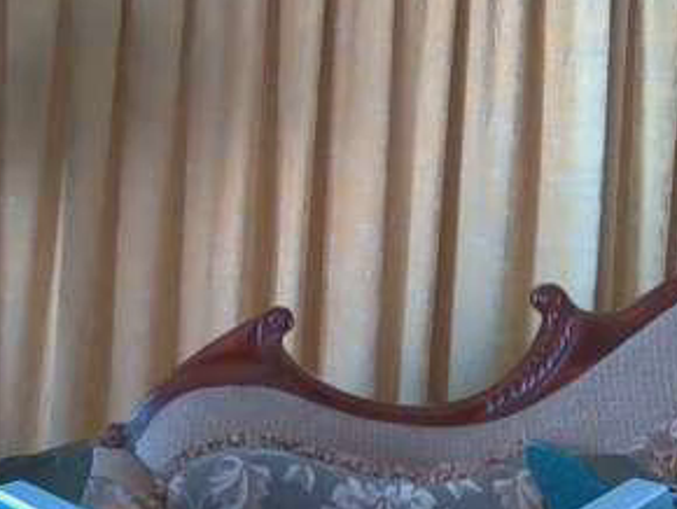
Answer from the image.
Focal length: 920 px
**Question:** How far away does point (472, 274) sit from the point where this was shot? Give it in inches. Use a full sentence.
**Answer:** From the lens, point (472, 274) is about 96.5 inches away.

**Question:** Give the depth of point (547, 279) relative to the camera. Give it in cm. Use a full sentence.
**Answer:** The depth of point (547, 279) is 244.4 centimeters.

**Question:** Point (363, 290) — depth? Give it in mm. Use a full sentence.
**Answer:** Point (363, 290) lies at roughly 2424 millimeters from the camera.

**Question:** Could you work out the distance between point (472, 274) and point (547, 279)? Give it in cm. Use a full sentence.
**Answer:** Point (472, 274) and point (547, 279) are 19.2 centimeters apart.

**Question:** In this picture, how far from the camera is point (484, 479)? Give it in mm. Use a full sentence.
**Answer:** Looking through the camera, point (484, 479) is about 1691 millimeters away.

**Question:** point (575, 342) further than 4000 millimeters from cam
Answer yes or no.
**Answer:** no

